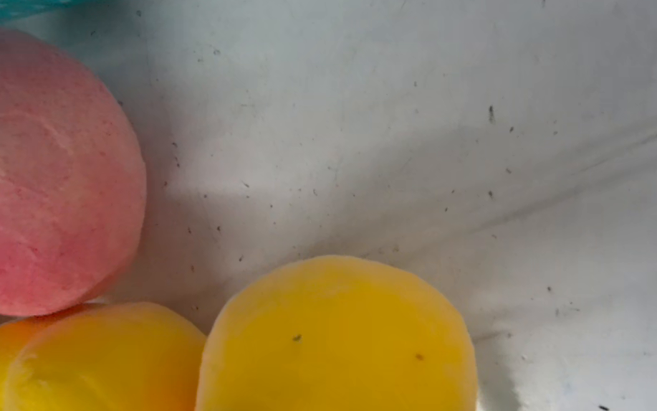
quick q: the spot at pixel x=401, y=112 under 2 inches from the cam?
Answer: no
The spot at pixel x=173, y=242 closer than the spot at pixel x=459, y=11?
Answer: no
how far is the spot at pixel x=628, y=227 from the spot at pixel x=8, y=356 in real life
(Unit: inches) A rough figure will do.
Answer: 7 inches
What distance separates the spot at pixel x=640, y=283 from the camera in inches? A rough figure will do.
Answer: 5 inches
